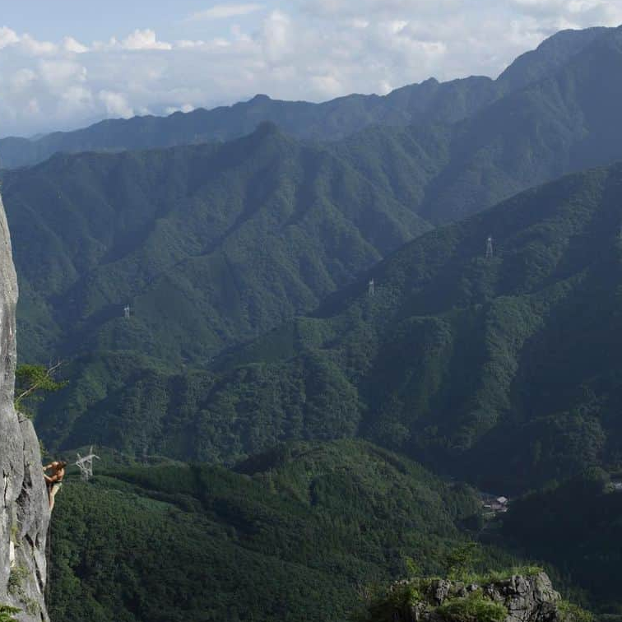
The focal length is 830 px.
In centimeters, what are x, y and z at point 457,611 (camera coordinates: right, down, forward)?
(486, 1000, 2743)

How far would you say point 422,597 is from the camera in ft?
93.4

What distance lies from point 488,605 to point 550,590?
10.6ft

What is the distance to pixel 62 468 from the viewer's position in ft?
107

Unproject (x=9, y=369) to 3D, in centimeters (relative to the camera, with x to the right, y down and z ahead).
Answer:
(-913, 176, 2520)

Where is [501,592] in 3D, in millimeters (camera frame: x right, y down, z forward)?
(6621, 9797, 28670)

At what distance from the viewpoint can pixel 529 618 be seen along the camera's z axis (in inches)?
1108

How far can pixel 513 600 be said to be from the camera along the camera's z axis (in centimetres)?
2838

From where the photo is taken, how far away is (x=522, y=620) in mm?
27934

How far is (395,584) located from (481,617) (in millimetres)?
3811

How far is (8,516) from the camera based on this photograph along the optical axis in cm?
2577

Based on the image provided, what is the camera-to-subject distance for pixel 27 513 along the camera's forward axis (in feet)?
91.2

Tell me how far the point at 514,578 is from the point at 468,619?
2879mm

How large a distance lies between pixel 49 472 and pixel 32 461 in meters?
4.54

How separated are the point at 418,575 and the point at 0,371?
17911mm

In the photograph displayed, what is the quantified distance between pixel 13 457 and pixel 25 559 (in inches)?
149

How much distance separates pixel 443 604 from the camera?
91.6ft

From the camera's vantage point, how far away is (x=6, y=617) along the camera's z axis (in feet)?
54.5
